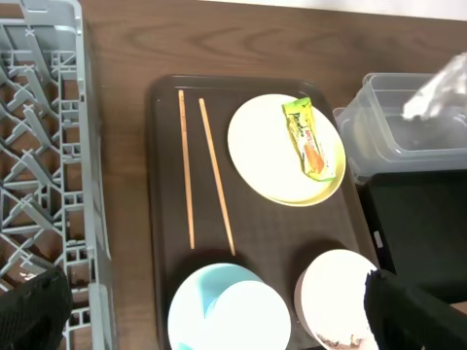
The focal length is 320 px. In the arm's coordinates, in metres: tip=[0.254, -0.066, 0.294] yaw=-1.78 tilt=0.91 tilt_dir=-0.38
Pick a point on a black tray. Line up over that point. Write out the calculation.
Black tray: pixel (283, 234)
Where the gripper would land: (155, 312)
Gap right in the picture ≈ 0.163 m
Gap up in the picture ≈ 0.100 m
Picture right, in the arm's axes = (cos(yaw), sin(yaw)) = (cos(-1.78), sin(-1.78)) = (-0.208, -0.978)
Picture up, in the arm's axes = (-sin(yaw), cos(yaw)) = (0.978, -0.208)
Move = gap right × picture right + gap up × picture up = 0.163 × (-0.208, -0.978) + 0.100 × (0.978, -0.208) = (0.064, -0.180) m
Goal = tip + move = (0.254, -0.066) + (0.064, -0.180) = (0.318, -0.246) m
Distance to move = √(0.064² + (-0.180)²) = 0.191 m
Lined up to begin with (within 0.02 m)? 0.191 ≥ 0.02, so no
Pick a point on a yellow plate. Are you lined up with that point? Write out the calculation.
Yellow plate: pixel (264, 155)
Where the gripper would land: (155, 312)
Gap right in the picture ≈ 0.140 m
Gap up in the picture ≈ 0.218 m
Picture right, in the arm's axes = (cos(yaw), sin(yaw)) = (cos(-1.78), sin(-1.78)) = (-0.208, -0.978)
Picture up, in the arm's axes = (-sin(yaw), cos(yaw)) = (0.978, -0.208)
Move = gap right × picture right + gap up × picture up = 0.140 × (-0.208, -0.978) + 0.218 × (0.978, -0.208) = (0.184, -0.182) m
Goal = tip + move = (0.254, -0.066) + (0.184, -0.182) = (0.438, -0.248) m
Distance to move = √(0.184² + (-0.182)²) = 0.259 m
Lined up (within 0.02 m)? 0.259 ≥ 0.02, so no
